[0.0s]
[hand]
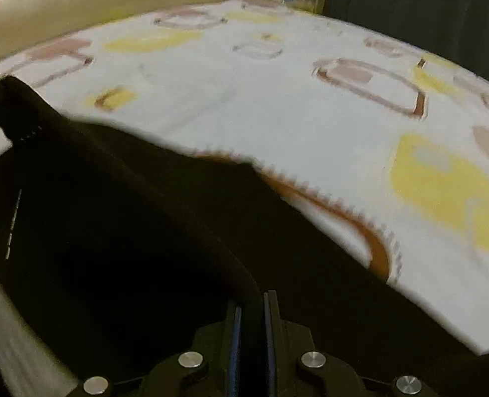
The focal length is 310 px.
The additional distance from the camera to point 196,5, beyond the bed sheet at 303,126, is 856 mm.
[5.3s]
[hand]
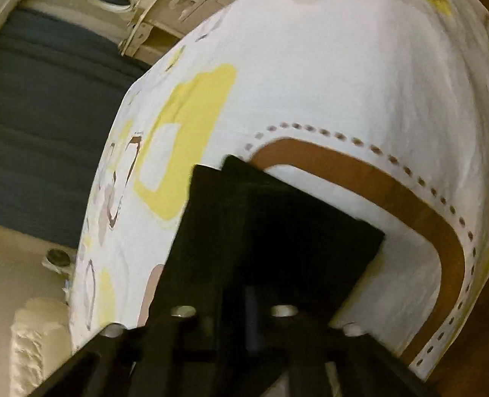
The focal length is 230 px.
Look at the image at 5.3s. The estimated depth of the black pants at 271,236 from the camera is 128 mm.
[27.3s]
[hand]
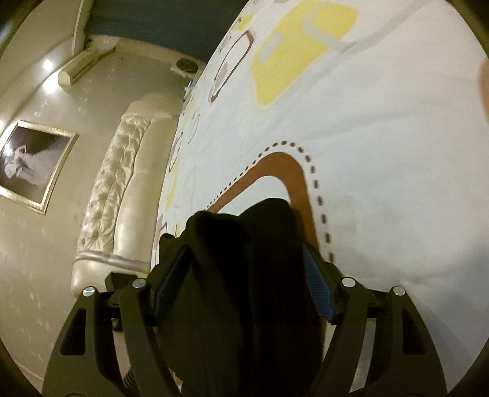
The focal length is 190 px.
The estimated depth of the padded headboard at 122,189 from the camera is 1122 mm.
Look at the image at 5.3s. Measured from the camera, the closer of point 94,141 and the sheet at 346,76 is the sheet at 346,76.
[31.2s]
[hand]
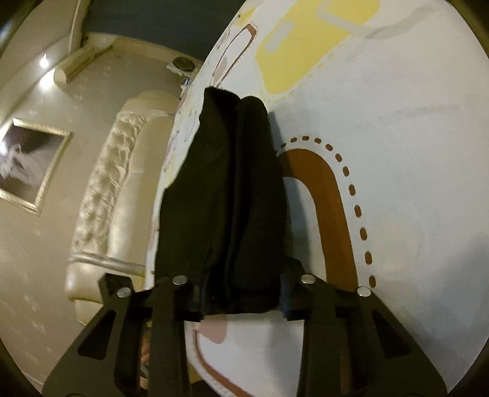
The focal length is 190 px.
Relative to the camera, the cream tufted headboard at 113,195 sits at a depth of 1044 mm.
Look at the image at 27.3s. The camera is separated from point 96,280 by 786 mm.
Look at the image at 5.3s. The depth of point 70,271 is 2185 mm.
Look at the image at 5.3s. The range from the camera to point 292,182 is 145 mm.
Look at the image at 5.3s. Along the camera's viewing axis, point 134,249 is 341 mm out.
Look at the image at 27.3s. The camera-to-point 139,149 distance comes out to 1282 mm.
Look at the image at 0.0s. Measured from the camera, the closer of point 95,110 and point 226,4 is point 95,110.
